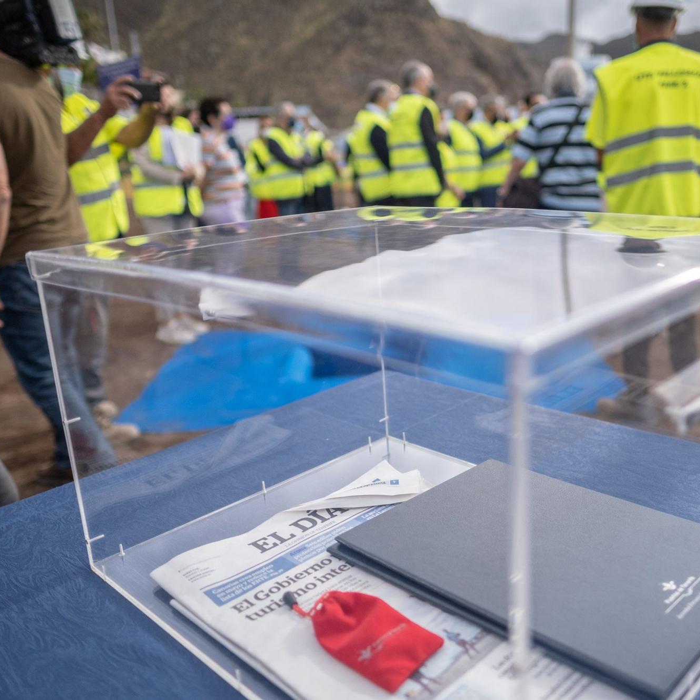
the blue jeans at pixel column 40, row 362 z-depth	296.3 centimeters
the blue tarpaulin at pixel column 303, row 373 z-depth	319.5 centimeters
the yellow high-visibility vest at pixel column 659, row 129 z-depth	333.0 centimeters
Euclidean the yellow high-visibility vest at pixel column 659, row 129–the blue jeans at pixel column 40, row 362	255.0 centimeters
